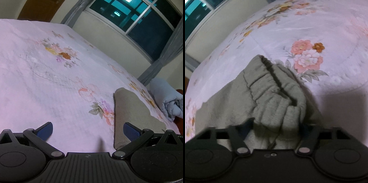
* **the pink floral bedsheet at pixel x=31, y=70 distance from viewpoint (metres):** 0.22
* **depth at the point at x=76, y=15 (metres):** 1.39
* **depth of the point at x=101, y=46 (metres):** 1.67
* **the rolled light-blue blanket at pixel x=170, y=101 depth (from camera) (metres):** 0.92
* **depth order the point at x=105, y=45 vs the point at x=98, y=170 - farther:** point at x=105, y=45
